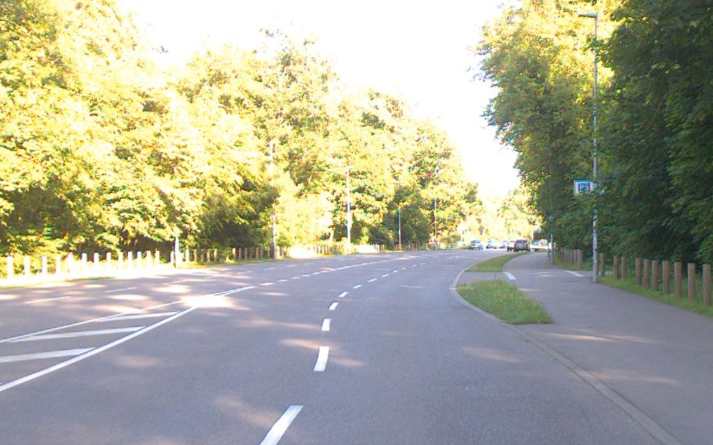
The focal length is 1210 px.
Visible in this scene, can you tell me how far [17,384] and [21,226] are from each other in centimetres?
3760

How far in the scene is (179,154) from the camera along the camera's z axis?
6499cm

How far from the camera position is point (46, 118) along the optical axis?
45505 mm

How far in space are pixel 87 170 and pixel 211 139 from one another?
23304mm

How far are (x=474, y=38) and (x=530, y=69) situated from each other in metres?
8.85

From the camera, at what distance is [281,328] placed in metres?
19.7

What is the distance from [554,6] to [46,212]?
2825cm

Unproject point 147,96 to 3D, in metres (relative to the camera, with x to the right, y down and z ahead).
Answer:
(-10.60, -6.17, 63.07)

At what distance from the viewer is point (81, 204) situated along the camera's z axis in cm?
5569

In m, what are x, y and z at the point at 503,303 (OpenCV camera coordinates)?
(3.10, 1.63, 25.27)

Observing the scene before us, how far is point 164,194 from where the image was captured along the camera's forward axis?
208ft

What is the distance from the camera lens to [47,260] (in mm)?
49992

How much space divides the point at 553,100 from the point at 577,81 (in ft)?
5.64

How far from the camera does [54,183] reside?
153 ft

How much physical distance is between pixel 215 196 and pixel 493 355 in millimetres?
55610

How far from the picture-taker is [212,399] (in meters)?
11.5

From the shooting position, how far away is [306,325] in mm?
20685

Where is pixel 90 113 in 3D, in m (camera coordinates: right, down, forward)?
(-10.99, -4.32, 51.43)

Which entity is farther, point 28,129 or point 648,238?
point 28,129

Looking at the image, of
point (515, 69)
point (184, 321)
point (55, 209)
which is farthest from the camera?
point (515, 69)

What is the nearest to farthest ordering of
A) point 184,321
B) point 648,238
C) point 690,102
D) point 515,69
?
point 184,321
point 690,102
point 648,238
point 515,69

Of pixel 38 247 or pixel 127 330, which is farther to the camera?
pixel 38 247

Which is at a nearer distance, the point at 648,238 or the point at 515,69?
the point at 648,238
